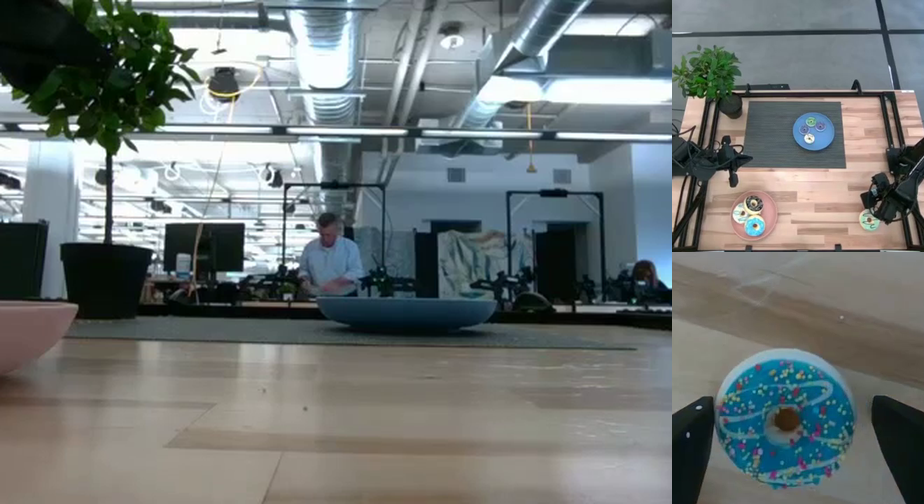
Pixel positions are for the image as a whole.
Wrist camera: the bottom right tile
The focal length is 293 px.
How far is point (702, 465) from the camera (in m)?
0.092
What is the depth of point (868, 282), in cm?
10.2
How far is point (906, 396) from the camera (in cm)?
11.0
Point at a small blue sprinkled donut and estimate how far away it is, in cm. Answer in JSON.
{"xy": [785, 419], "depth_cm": 9.6}
